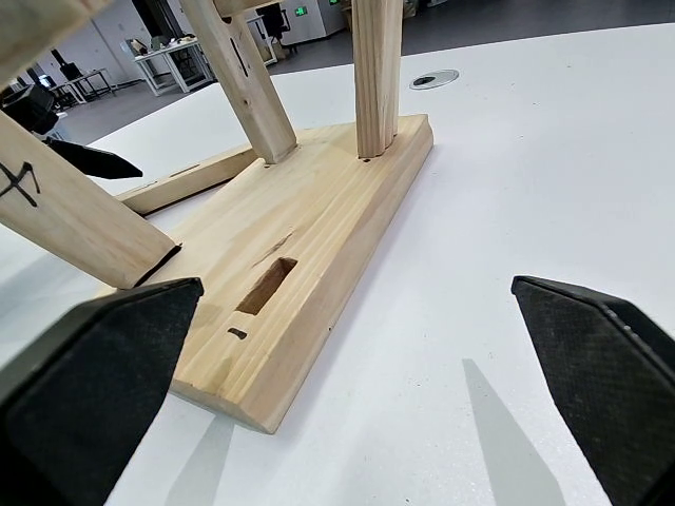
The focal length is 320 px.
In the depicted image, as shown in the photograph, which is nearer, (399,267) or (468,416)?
(468,416)

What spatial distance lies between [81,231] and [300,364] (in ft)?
0.469

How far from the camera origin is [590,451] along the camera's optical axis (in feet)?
0.217

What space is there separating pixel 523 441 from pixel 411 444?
0.037 meters

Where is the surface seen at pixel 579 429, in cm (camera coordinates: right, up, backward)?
(5.0, -3.5, -7.0)

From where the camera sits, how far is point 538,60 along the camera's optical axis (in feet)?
1.090

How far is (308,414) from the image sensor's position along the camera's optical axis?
131 mm

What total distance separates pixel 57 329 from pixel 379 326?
0.392ft

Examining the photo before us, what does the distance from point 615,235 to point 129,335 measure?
19.8 cm

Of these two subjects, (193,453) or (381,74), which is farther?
(381,74)

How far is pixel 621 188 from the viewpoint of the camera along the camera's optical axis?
0.575ft

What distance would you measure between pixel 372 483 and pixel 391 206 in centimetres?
15.5

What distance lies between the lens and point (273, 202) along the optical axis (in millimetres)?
223

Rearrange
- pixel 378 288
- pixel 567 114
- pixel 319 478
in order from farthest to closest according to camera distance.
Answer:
pixel 567 114, pixel 378 288, pixel 319 478

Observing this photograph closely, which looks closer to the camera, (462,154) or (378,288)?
(378,288)

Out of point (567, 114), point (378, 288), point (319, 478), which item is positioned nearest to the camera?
point (319, 478)

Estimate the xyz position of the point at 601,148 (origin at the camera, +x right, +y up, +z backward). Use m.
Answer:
(0.161, 0.077, -0.203)

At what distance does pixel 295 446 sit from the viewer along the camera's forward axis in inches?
4.83

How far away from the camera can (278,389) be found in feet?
0.430

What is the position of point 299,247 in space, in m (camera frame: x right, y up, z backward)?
(-0.027, 0.012, -0.173)

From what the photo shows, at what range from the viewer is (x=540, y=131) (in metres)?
0.238

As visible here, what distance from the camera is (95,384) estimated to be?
0.196 ft

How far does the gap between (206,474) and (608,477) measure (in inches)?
5.06
